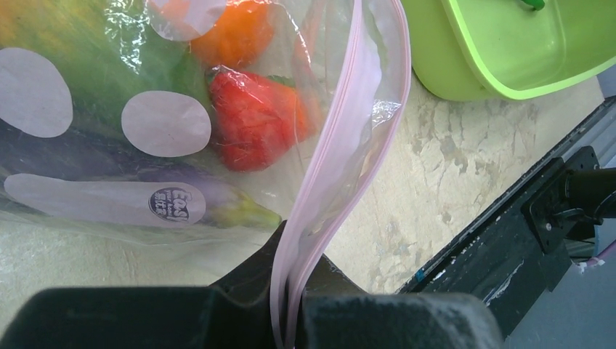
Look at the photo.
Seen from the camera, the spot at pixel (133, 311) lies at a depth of 1.2 in.
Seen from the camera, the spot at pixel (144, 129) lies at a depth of 5.0 in.
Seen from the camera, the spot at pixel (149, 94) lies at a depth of 4.9 in.
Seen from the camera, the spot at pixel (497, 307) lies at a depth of 13.2 in.
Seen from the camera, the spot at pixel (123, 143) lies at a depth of 4.9 in.
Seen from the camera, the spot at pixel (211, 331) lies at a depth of 1.3 in.
